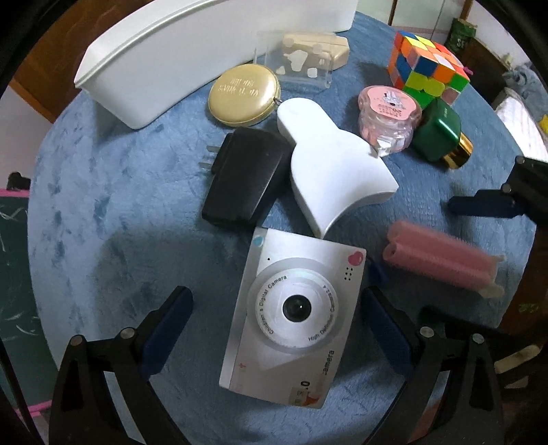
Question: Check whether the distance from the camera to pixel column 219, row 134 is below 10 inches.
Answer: yes

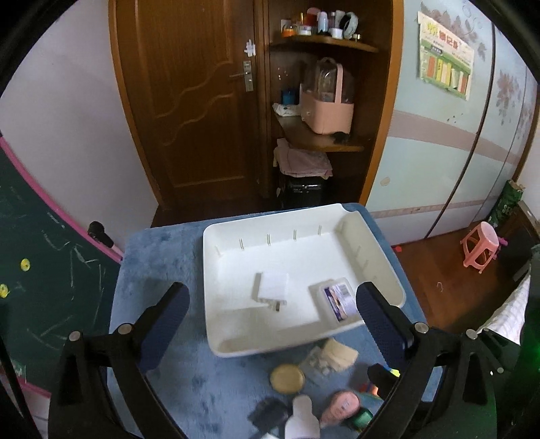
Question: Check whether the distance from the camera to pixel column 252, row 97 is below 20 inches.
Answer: no

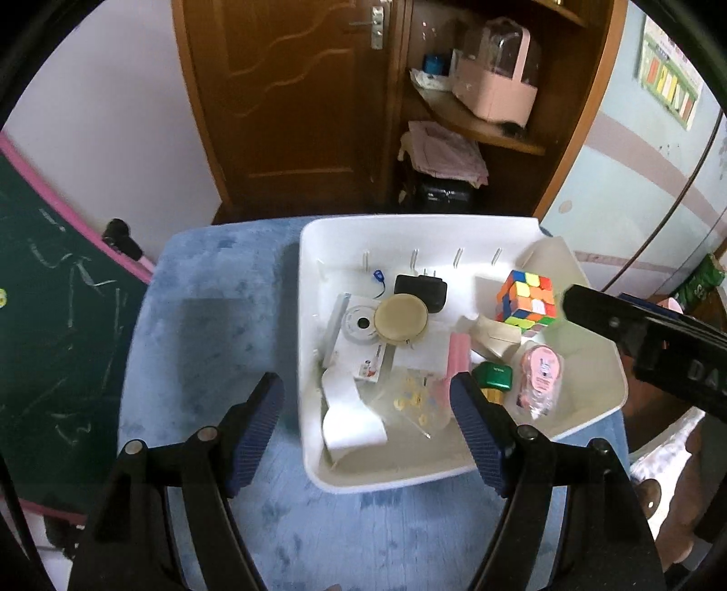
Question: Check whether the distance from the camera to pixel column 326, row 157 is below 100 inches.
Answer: yes

